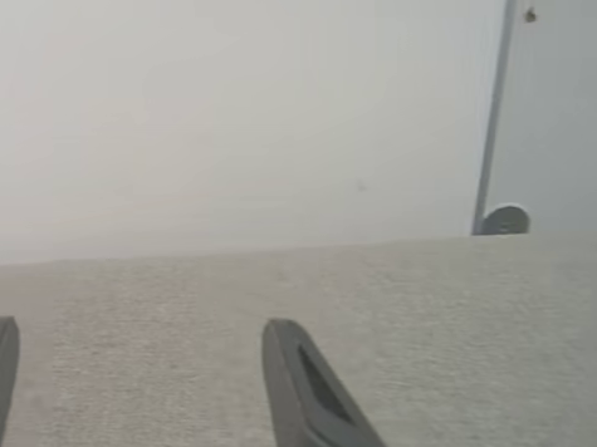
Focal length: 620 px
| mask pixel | not in the image |
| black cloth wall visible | nope |
| camera depth of pixel column 505, row 373 (cm) | 29.0 |
| pale wall (x, y) | column 84, row 28 |
